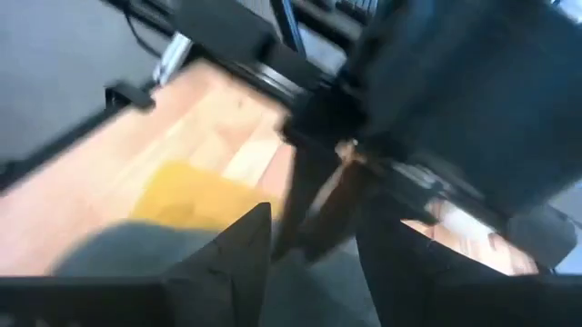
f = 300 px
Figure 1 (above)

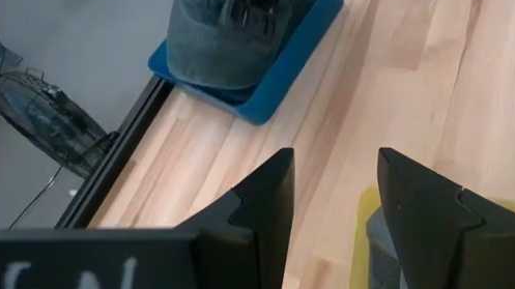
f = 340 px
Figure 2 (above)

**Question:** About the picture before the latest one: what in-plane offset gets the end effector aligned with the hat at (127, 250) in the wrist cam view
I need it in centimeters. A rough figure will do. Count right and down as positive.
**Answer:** [-17, +12]

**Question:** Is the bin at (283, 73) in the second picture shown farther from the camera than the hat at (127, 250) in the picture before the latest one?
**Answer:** yes

